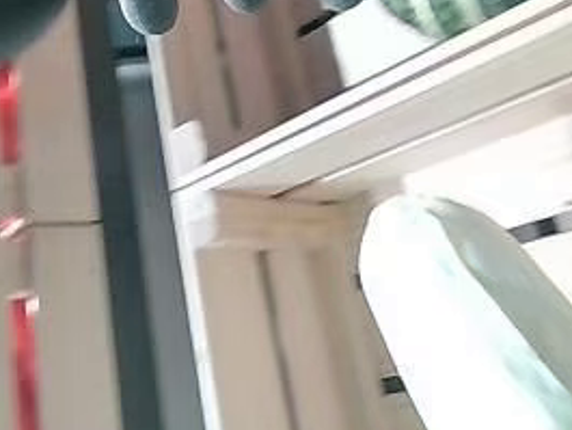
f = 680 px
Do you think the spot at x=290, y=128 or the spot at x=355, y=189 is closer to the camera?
The spot at x=290, y=128.
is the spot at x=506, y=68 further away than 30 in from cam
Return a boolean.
False
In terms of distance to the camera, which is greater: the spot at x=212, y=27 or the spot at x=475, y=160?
The spot at x=212, y=27.
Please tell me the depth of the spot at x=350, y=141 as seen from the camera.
13.3 in.
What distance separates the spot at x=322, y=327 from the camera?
16.2 in.
